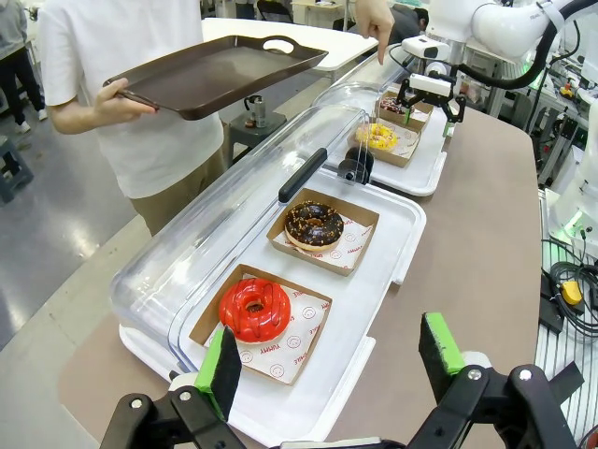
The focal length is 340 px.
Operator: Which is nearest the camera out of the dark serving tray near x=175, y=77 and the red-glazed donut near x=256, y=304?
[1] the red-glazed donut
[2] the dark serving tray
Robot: 1
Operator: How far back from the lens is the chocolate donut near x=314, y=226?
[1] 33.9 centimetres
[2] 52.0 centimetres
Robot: 2
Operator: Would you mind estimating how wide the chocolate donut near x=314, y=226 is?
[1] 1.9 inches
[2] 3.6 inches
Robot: 2
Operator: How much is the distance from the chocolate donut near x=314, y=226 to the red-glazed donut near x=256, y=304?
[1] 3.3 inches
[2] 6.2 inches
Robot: 2
